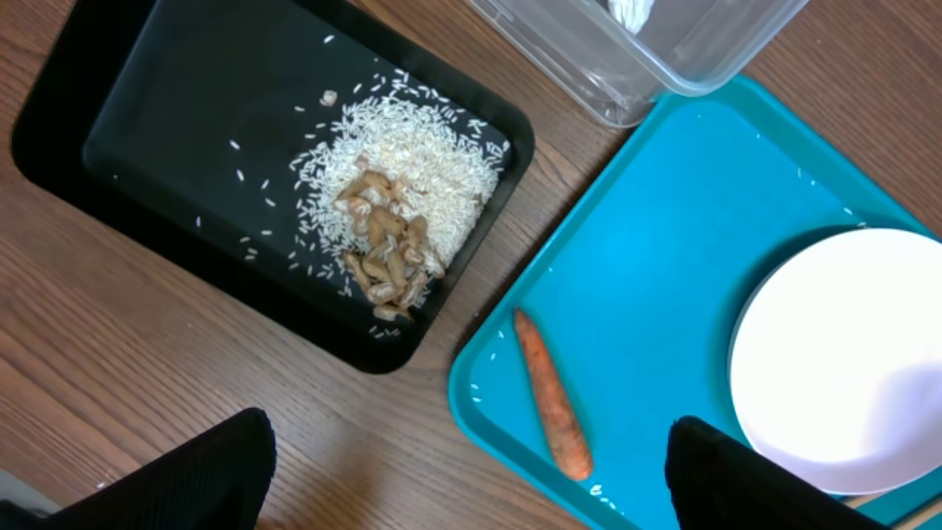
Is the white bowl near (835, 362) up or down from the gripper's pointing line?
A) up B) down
B
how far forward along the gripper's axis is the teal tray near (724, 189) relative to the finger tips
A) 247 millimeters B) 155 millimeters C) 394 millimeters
A
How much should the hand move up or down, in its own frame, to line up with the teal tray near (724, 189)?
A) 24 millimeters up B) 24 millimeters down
B
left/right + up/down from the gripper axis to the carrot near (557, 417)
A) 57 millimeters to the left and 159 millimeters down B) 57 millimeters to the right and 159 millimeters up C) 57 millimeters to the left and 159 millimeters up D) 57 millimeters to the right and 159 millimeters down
D
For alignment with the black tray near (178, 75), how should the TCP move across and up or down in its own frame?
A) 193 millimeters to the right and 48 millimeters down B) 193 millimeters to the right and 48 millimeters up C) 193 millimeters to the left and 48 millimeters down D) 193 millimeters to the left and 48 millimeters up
D
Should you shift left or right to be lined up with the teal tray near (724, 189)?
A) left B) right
B
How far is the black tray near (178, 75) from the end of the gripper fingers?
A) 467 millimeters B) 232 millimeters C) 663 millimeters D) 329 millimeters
D
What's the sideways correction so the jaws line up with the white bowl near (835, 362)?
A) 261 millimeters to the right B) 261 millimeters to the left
A
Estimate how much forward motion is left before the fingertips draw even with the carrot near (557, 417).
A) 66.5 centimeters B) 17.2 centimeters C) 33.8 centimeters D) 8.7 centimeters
B
